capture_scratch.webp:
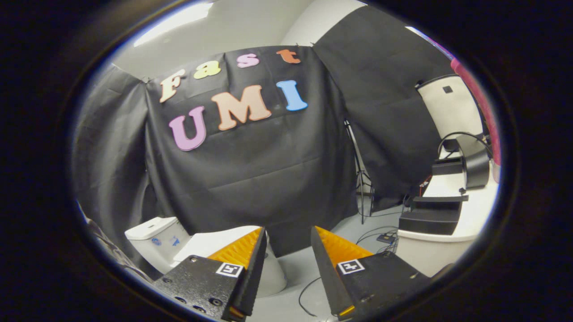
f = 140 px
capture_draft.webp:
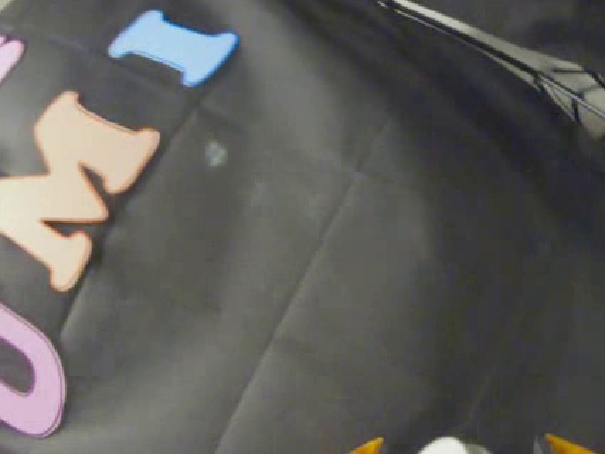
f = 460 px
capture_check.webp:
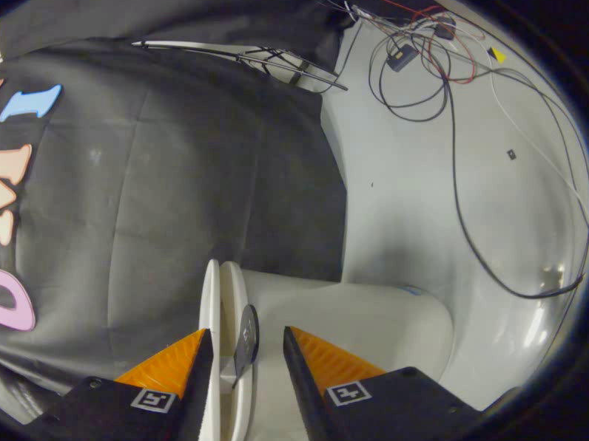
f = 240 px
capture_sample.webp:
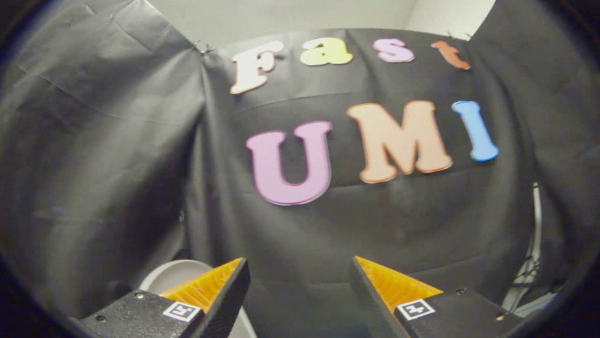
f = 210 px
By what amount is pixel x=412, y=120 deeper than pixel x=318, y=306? 195 millimeters.
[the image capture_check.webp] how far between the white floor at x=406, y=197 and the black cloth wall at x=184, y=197 514 millimeters.
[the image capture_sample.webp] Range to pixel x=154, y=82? 696 millimeters.
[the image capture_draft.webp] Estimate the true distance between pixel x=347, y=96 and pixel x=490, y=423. 670 millimeters.
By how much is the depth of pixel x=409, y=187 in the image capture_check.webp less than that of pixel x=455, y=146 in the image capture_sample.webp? 129 millimeters.
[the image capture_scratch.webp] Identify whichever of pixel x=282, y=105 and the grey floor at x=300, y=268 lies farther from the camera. Pixel x=282, y=105.
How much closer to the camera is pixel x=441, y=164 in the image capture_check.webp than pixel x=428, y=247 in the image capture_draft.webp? 282 millimeters.
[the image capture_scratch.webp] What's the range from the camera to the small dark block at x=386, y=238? 553 millimeters.
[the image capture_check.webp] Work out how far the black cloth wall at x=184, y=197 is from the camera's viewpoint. 516 millimeters.
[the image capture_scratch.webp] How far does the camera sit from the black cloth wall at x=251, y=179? 822 millimeters.
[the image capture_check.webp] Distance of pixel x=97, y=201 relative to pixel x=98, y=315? 358 millimeters.
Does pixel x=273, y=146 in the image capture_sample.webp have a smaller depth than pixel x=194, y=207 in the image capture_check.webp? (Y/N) N.
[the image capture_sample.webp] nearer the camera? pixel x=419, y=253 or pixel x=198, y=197 Pixel x=419, y=253.
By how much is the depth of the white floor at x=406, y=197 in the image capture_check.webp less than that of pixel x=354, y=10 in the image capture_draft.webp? 405 millimeters.
